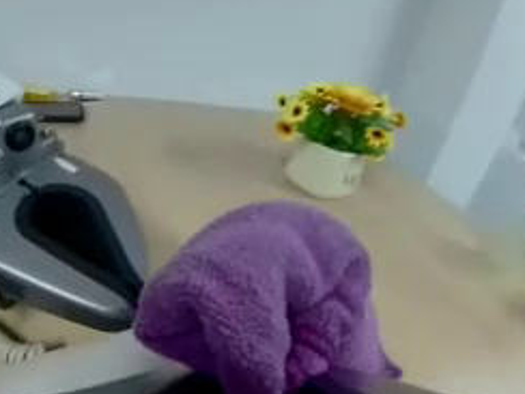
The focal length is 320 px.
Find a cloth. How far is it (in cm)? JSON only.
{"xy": [261, 304], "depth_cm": 8.4}
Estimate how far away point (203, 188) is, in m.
0.436
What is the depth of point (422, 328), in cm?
31.7
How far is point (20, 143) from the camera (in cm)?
15.6
